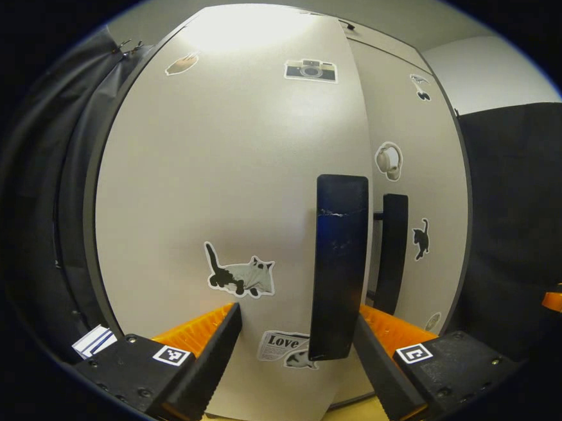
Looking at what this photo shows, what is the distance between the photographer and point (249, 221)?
0.136 meters

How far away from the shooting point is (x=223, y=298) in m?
0.133

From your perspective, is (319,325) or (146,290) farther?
(146,290)

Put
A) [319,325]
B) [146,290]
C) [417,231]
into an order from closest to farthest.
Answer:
1. [319,325]
2. [146,290]
3. [417,231]

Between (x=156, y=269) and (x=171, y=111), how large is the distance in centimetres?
14.5

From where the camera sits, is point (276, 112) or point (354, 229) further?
point (276, 112)

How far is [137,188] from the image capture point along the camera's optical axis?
0.134 meters

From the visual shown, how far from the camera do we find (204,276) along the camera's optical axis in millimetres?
133

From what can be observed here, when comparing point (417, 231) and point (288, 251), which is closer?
point (288, 251)

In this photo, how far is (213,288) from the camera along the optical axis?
133 mm

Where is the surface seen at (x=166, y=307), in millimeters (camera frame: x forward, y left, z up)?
(131, 95, -88)

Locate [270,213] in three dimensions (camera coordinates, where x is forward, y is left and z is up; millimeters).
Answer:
(136, 7, -2)

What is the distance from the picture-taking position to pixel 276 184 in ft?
0.449

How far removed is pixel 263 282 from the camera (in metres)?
0.134

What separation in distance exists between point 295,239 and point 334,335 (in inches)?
3.03

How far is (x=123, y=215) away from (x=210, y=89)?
0.138 m

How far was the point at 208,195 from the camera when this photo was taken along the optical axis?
0.135 meters

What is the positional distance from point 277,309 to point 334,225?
84mm

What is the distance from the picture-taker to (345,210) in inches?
4.13

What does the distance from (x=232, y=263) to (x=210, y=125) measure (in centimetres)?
11.6

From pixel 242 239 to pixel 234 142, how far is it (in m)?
0.078

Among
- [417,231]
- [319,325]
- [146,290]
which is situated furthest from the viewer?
[417,231]

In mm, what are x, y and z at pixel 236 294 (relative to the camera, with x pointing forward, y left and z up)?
(133, 32, -68)
